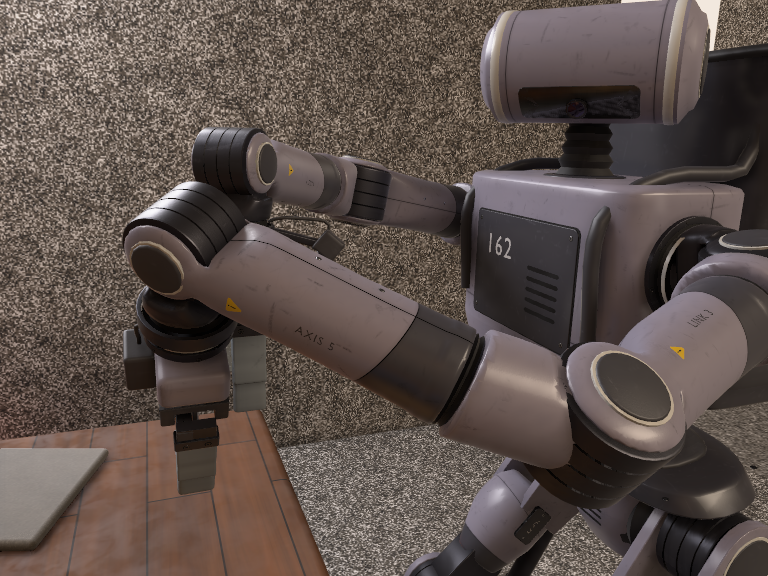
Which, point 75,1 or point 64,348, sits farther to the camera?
point 64,348

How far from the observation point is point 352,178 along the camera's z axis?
2.461 feet

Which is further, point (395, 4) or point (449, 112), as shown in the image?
point (449, 112)

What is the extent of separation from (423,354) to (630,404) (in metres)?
0.122

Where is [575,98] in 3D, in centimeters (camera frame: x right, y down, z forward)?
(21.5, -21.3, 68.4)

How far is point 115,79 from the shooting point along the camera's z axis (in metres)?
1.895

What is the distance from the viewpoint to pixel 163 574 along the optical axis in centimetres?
65.7

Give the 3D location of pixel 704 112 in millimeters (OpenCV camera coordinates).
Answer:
(388, -212, 736)

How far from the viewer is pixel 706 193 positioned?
0.637 metres

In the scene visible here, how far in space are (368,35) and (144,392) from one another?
148.4cm

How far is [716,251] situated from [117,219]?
6.096ft

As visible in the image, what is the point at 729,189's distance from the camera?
65.2 cm

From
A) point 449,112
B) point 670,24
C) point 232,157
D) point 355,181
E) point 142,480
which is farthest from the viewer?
point 449,112

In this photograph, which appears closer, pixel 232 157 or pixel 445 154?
pixel 232 157

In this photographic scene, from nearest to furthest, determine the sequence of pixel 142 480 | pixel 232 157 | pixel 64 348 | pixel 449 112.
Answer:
1. pixel 232 157
2. pixel 142 480
3. pixel 64 348
4. pixel 449 112

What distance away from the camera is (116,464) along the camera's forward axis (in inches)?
34.38

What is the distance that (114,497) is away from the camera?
0.794 m

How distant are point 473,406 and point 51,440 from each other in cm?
83.1

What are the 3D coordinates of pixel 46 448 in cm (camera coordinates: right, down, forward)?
(-50.6, 24.1, 91.2)

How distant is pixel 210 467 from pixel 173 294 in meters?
0.166

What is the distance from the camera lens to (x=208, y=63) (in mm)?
1978

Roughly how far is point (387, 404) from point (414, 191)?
1762 mm

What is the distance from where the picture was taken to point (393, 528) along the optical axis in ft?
6.260
